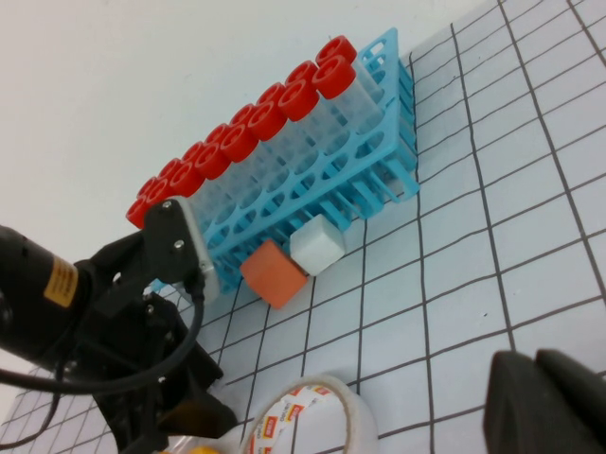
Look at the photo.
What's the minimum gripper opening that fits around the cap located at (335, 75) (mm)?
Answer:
I'd put it at 28 mm.
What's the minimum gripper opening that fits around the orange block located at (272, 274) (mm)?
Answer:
I'd put it at 47 mm.
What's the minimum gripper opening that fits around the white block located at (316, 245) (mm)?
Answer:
I'd put it at 41 mm.
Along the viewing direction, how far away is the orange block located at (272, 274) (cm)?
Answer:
About 43.3 cm.
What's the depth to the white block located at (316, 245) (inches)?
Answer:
The depth is 16.7 in.
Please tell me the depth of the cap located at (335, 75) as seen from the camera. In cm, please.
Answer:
It's about 40.4 cm away.
